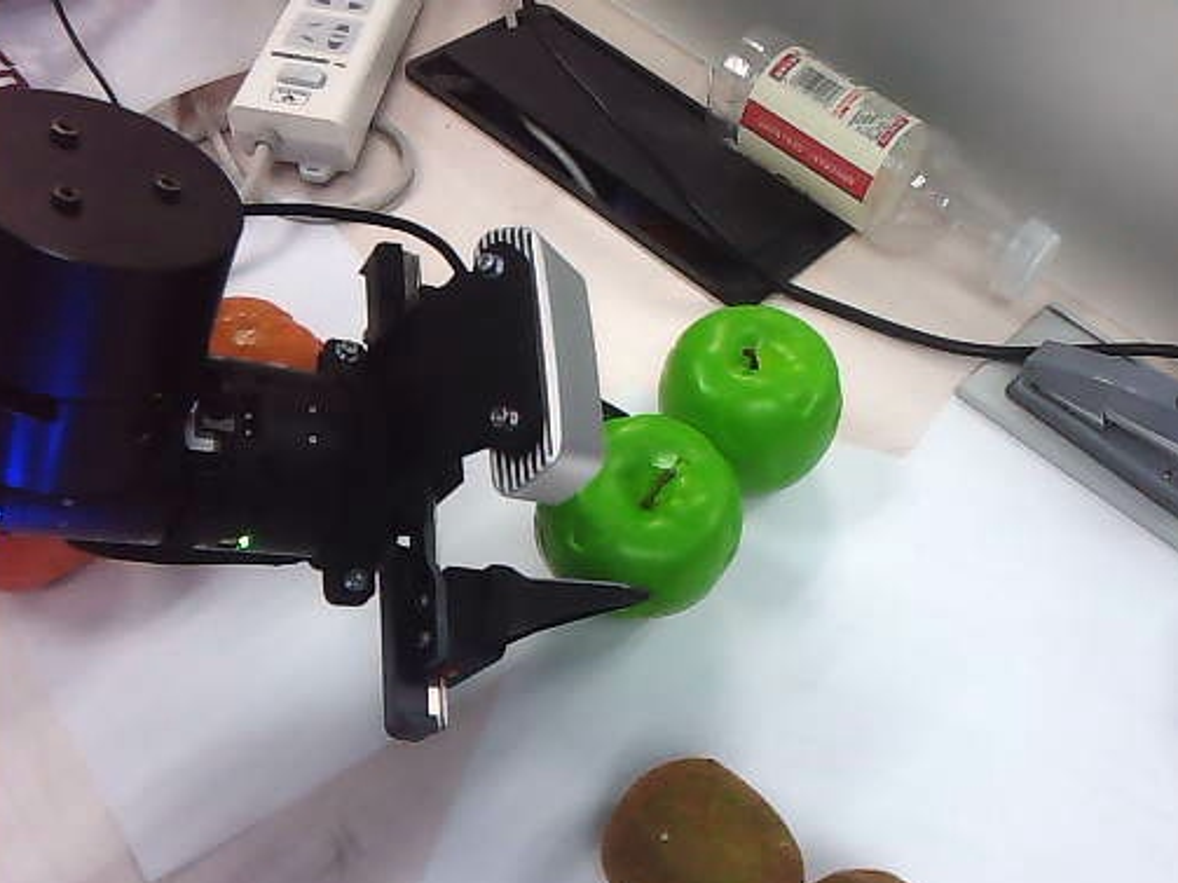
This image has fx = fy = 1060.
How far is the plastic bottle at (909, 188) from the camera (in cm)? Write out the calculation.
Actual span ≈ 20.7 cm
Edge pixels: (720, 62), (1036, 273)
Apparent span = √((1036 - 720)² + (273 - 62)²) = 380 px
Distance = focal length · actual span / apparent span = 1060 · 20.7 / 380 = 57.7 cm
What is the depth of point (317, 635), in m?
0.433
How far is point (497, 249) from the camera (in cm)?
28.2
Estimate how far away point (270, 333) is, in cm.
42.6
